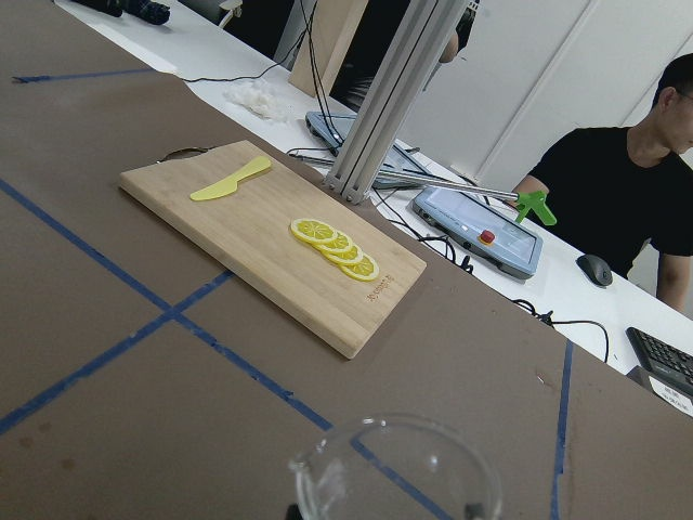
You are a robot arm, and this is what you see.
Between the surface at (615,47) and the surface at (152,338), the lens is nearest to the surface at (152,338).
Looking through the camera, the surface at (664,151) is about 58.1 inches away.
The distance from the surface at (615,47) to the surface at (469,289) is 78.5 inches.
The surface at (347,429) is at a depth of 17.4 inches.
A straight line from the surface at (664,151) to the surface at (152,338) would be 61.8 inches long.
Between the surface at (216,91) and the surface at (89,184), the one that lies farther from the camera is the surface at (216,91).
The distance from the surface at (89,184) to the surface at (216,91) is 26.5 inches.
